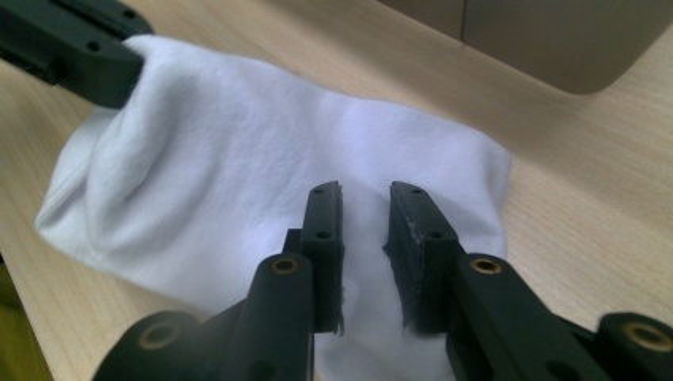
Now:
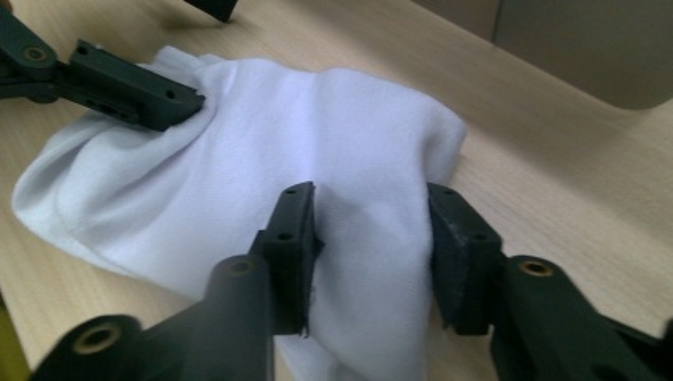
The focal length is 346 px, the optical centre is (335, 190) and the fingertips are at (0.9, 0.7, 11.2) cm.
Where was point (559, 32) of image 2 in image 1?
[515, 28]
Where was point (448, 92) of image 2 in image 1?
[424, 85]
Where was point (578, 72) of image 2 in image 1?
[534, 63]
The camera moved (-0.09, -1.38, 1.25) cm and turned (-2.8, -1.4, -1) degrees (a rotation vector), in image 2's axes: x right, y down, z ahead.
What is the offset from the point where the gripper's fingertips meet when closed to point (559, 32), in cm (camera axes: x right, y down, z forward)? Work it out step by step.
In image 1: (515, 28)
Lens distortion: small
Corrected for the turn = (515, 28) rotated by (2.8, 1.4, 1) degrees = (534, 8)
Disparity in x = 534 - 559 = -25 px
Pixels from centre = 534 - 335 = 199 px
Depth = (focal length * move right - pixels from centre * move ahead) / disparity = (346 * (-0.09) - 199 * 1.25) / (-25) = (-31.14 - 248.75) / (-25) = -279.89 / (-25) = 11.2 cm
Right of the camera = (x - centre x) * depth / focal length = (559 - 335) * 11.2 / 346 = 7.3 cm
Down from the camera = (y - centre y) * depth / focal length = (32 - 190) * 11.2 / 346 = -5.1 cm
From the fingertips = (right, down, depth) - fingertips = (7.3, -5.1, 11.2) - (0.9, 0.7, 11.2) = (6.4, -5.8, 0.0) cm
Between the fingers? no
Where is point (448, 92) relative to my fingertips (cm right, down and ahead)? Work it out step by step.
In image 1: (424, 85)
Lens distortion: small
Corrected for the turn = (424, 85) rotated by (2.8, 1.4, 1) degrees = (437, 67)
Disparity in y = 67 - 92 = -25 px
Pixels from centre = 67 - 190 = -123 px
Depth = (focal length * move down - pixels from centre * move ahead) / disparity = (346 * (-1.38) - (-123) * 1.25) / (-25) = (-477.48 - (-153.75)) / (-25) = -323.73 / (-25) = 12.9 cm
Right of the camera = (x - centre x) * depth / focal length = (448 - 335) * 12.9 / 346 = 4.2 cm
Down from the camera = (y - centre y) * depth / focal length = (92 - 190) * 12.9 / 346 = -3.7 cm
From the fingertips = (right, down, depth) - fingertips = (4.2, -3.7, 12.9) - (0.9, 0.7, 11.2) = (3.3, -4.4, 1.7) cm
Between the fingers? no
